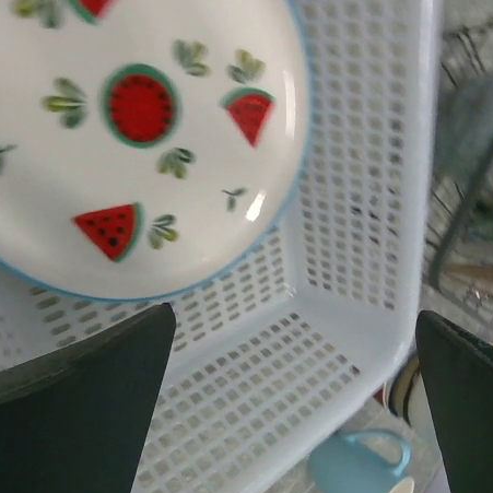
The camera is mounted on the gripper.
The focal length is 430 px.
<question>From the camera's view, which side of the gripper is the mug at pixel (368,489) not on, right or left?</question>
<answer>left</answer>
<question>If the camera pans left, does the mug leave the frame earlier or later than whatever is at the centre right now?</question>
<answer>earlier</answer>
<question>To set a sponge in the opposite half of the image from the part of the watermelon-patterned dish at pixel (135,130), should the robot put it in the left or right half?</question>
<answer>right</answer>
